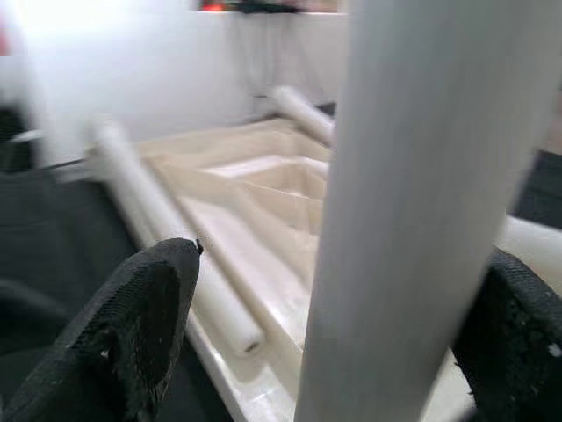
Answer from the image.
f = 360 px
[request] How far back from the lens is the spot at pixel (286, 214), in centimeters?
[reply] 36.5 centimeters
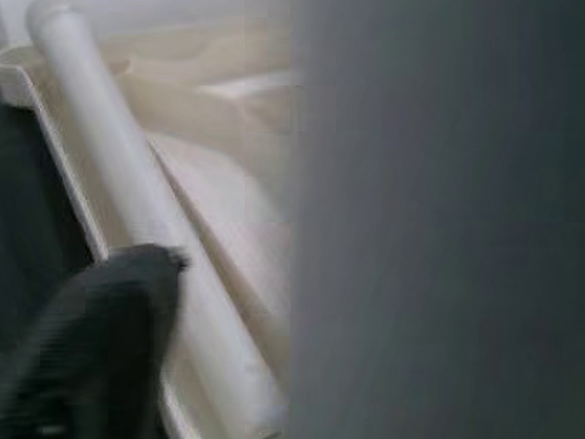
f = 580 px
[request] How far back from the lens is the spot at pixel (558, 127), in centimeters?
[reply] 7.1 centimeters
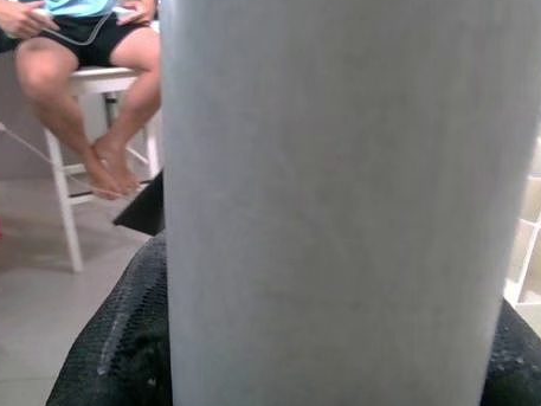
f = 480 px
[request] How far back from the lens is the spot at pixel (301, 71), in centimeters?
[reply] 4.8 centimeters
